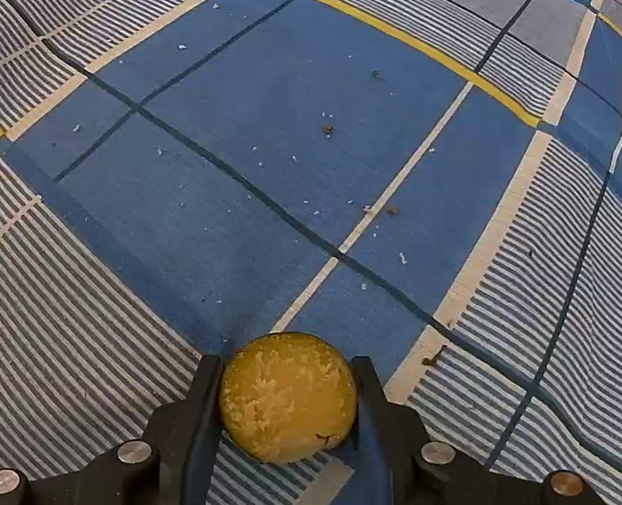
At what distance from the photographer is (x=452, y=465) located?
0.075m

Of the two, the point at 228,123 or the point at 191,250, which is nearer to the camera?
the point at 191,250

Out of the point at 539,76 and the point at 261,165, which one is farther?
the point at 539,76

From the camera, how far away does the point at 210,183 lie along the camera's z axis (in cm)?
14.7

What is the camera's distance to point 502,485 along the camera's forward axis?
0.239ft

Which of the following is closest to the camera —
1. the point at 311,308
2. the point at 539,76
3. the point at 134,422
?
the point at 134,422

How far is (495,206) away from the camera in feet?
0.509

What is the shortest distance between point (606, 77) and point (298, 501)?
0.258 metres

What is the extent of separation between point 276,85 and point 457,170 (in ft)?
0.258

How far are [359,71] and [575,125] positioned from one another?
10.7cm

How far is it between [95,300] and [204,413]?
59 mm

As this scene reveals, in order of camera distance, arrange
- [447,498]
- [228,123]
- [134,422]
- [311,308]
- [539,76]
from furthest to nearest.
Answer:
1. [539,76]
2. [228,123]
3. [311,308]
4. [134,422]
5. [447,498]

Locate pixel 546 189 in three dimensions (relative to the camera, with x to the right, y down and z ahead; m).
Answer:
(0.097, -0.026, 0.161)

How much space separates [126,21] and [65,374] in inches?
6.43

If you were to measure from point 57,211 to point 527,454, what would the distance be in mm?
177

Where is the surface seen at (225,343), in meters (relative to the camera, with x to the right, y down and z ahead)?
(-0.025, 0.027, 0.125)

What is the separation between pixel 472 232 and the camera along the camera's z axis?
0.150m

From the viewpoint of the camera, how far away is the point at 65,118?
15.2 centimetres

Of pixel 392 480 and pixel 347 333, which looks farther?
pixel 347 333

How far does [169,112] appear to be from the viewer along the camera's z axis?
0.518 feet

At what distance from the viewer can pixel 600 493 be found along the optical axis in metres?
0.112

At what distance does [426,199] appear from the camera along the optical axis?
0.153 meters

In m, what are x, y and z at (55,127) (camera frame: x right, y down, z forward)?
(-0.101, -0.050, 0.150)
